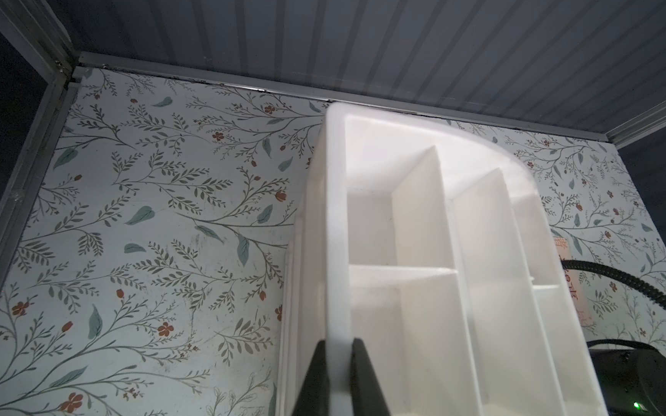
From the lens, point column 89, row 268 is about 299 mm away.
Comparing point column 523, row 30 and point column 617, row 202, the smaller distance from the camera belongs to point column 523, row 30.
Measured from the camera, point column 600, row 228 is 525 mm away.
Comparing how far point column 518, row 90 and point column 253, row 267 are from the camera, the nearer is point column 253, row 267.
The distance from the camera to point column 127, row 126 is 365 mm.
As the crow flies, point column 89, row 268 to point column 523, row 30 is 692 mm.
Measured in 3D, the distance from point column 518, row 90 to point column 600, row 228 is 321 mm.
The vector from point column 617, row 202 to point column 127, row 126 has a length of 958 mm.
